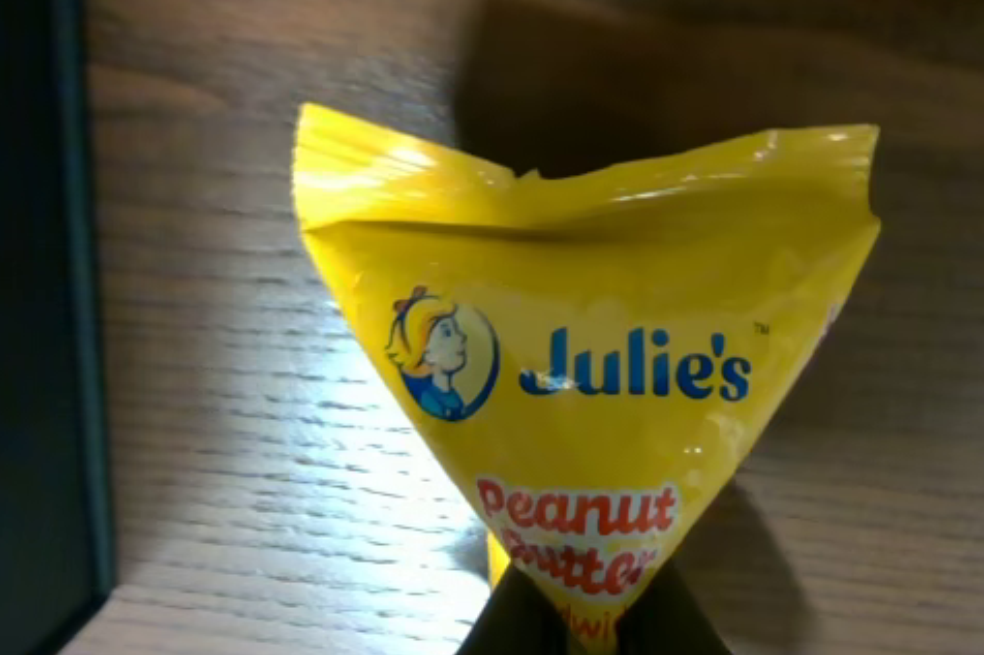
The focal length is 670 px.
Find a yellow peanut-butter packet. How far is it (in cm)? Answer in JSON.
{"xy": [590, 315], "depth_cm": 7.2}
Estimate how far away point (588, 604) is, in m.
0.069
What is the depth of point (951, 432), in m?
0.106
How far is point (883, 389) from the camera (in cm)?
10.4
